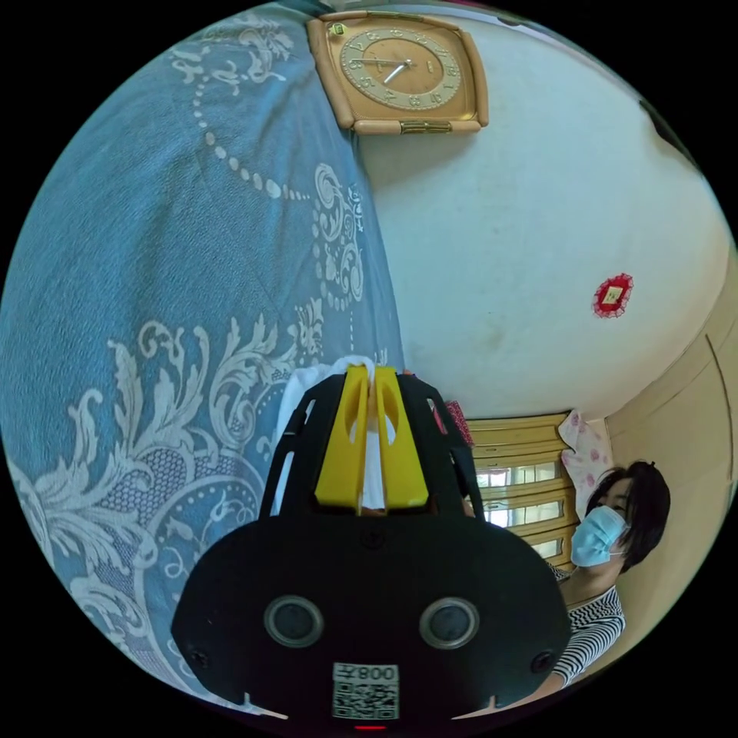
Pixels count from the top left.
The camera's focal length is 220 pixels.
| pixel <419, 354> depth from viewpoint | 1268 millimetres |
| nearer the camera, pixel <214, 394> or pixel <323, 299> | pixel <214, 394> |
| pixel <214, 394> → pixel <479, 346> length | 1273 millimetres |
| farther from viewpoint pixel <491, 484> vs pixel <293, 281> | pixel <491, 484> |
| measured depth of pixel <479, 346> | 1150 millimetres |
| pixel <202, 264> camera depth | 101 millimetres |
